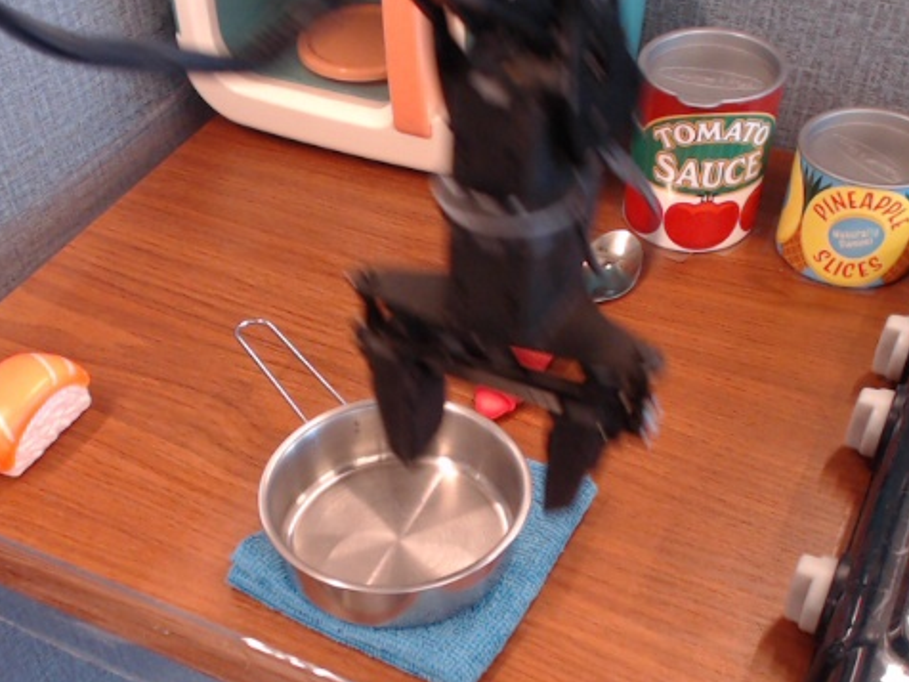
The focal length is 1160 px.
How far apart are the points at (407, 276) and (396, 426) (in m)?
0.05
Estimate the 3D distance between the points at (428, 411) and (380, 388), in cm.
2.5
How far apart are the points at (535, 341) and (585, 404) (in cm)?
2.4
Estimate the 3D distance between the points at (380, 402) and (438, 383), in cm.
2.4
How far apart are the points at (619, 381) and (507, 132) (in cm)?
8.8
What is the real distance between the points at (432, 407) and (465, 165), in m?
0.11
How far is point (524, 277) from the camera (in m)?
0.32
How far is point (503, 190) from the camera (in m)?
0.31
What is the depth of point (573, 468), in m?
0.35
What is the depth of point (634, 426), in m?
0.34
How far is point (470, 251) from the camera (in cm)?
32.5
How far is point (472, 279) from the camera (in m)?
0.33
